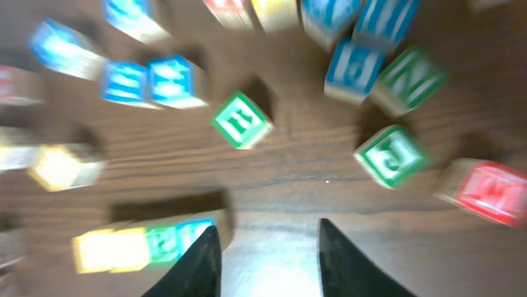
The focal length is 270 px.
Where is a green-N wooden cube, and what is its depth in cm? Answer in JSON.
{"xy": [410, 79], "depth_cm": 16.4}
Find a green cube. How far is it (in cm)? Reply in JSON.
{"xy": [240, 122], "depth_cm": 18.8}
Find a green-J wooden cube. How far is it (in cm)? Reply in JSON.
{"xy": [390, 157], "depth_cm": 16.7}
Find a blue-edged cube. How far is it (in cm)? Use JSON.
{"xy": [356, 64], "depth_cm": 17.0}
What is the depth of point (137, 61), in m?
0.240
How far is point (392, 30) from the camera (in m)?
0.166
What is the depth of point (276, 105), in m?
0.213
